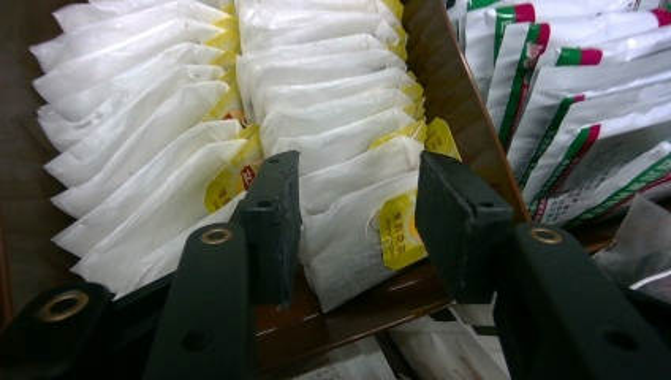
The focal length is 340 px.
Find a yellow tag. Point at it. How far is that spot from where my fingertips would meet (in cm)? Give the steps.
Where the fingertips would meet: at (366, 196), depth: about 11.2 cm
Yellow tag: at (404, 250), depth: about 11.8 cm
Forward = object depth - fingertip depth = 11.8 - 11.2 = 0.6 cm
Right of the fingertips: about 1.4 cm
Down from the fingertips: about 1.9 cm
Straight-line distance = sqrt(forward^2 + right^2 + down^2) = sqrt(0.6^2 + 1.4^2 + 1.9^2) = 2.4 cm
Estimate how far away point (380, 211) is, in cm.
11.5
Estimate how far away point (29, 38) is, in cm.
9.4
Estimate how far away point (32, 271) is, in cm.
8.0
